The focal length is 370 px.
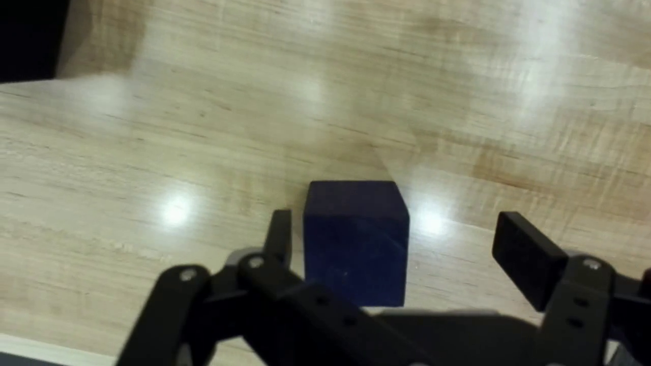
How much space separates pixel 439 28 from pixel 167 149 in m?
0.165

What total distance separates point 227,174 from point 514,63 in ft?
0.557

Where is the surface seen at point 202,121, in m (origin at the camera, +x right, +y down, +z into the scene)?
(-0.070, -0.035, 0.212)

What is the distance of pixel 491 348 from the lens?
83 millimetres

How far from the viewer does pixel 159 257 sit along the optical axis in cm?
24.1

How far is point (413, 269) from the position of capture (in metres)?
0.237

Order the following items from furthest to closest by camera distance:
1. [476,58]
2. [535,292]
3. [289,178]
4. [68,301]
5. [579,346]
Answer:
[68,301] > [289,178] > [476,58] > [535,292] > [579,346]

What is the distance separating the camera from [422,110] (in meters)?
0.205

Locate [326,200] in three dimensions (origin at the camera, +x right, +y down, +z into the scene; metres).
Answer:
(0.000, 0.009, 0.190)

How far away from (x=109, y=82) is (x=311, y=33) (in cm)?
11.5

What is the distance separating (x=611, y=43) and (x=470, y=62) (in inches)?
2.78

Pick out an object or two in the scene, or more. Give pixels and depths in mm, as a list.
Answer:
- dark blue cube [356, 254]: 174 mm
- larger black cube [28, 40]: 179 mm

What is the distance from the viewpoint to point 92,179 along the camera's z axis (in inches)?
8.88

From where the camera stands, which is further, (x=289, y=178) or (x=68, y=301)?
(x=68, y=301)

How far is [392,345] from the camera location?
0.073 meters

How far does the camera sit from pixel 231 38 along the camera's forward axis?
0.197 metres

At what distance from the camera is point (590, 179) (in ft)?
0.703

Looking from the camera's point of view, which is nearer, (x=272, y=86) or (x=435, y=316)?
(x=435, y=316)
